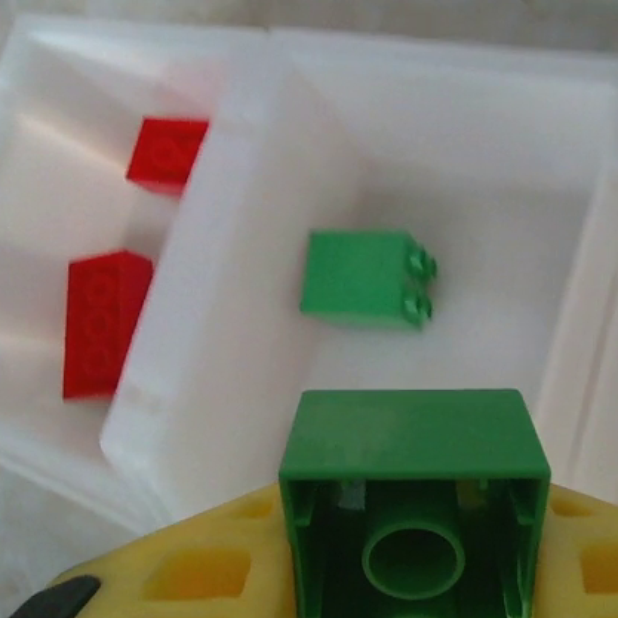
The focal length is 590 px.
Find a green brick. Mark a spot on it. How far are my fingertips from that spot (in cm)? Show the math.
Where the fingertips would meet: at (397, 514), depth ≈ 9.3 cm
Green brick: at (414, 491), depth ≈ 7.3 cm
Ahead = object depth − fingertip depth = 7.3 − 9.3 = -2.0 cm
Right of the fingertips ≈ 0.2 cm
Down from the fingertips ≈ -1.0 cm
Distance = √(ahead² + right² + down²) = √((-2.0)² + 0.2² + (-1.0)²) = 2.2 cm
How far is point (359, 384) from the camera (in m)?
0.235
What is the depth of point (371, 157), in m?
0.236
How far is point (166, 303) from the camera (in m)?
0.178
